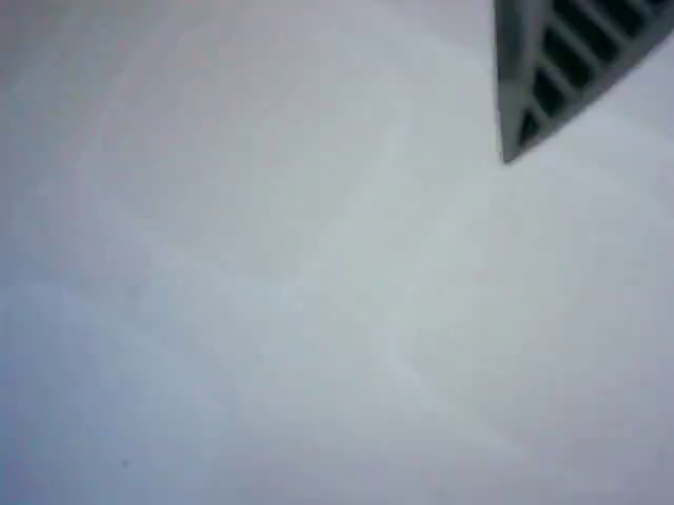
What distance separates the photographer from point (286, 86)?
0.611 ft

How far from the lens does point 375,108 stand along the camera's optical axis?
7.36 inches

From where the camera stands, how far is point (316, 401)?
0.694ft

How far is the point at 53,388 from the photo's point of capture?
0.212 metres

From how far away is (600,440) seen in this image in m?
0.213

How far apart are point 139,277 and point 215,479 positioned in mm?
100

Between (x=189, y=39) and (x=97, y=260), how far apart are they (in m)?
0.097

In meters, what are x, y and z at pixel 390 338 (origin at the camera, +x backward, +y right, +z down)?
(-0.206, 0.023, 0.037)

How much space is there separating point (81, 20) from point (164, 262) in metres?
0.098

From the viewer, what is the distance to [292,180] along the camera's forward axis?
193 millimetres

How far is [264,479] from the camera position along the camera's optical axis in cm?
22.0

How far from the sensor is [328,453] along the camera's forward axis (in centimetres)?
21.6

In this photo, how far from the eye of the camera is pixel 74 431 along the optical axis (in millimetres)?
216

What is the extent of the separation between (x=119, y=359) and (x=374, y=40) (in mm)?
170

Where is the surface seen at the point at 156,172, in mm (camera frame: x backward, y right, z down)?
(-194, -73, -33)

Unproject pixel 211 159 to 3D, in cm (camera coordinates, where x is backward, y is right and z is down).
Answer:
(-19.2, -5.1, -3.8)

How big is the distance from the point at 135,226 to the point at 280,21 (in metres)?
0.100

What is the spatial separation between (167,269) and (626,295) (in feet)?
0.632
